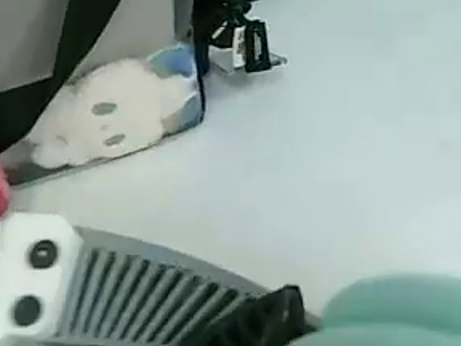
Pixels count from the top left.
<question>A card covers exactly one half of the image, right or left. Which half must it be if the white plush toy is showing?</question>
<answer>right</answer>
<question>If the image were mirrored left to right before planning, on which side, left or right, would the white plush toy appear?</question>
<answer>right</answer>
